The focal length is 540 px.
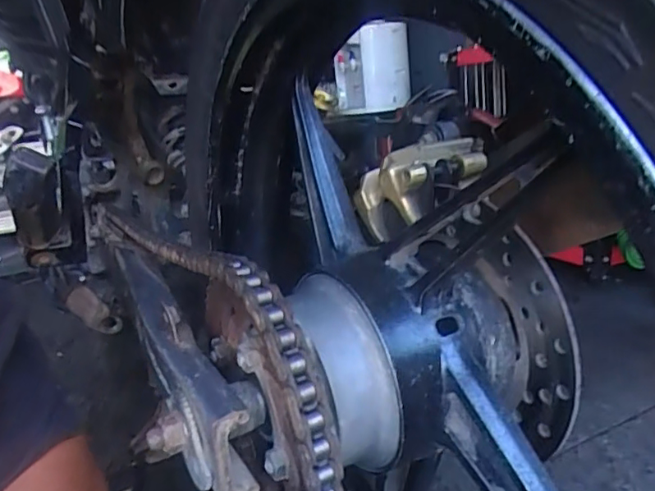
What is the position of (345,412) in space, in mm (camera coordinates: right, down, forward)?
(9, 86, 278)

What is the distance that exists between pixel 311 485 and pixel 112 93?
1.559 ft

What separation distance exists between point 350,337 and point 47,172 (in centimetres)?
26.3

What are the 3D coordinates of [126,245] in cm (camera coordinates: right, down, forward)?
(-19.8, 0.0, 53.6)

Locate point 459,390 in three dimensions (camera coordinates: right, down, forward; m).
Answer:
(0.069, 0.076, 0.285)

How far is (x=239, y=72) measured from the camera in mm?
380

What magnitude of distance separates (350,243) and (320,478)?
162mm

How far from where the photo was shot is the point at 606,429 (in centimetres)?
75.0

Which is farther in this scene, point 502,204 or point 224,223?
point 224,223

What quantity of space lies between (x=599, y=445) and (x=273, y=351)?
0.65 m

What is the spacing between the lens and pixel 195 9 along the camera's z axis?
49.3cm

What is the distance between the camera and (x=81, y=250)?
1.555 feet

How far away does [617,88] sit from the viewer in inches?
5.73

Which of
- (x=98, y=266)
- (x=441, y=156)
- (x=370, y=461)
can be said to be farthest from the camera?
(x=98, y=266)

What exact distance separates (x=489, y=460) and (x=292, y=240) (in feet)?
0.95

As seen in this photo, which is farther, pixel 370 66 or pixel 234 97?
pixel 370 66

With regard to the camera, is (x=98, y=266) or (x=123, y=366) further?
(x=123, y=366)

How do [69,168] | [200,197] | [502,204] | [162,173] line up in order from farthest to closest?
[162,173] > [200,197] > [69,168] > [502,204]

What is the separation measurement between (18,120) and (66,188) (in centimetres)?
59.2

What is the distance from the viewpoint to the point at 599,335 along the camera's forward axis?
41.55 inches

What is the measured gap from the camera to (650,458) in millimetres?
682

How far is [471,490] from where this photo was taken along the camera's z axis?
0.66 m

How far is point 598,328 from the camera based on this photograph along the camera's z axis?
3.520 ft
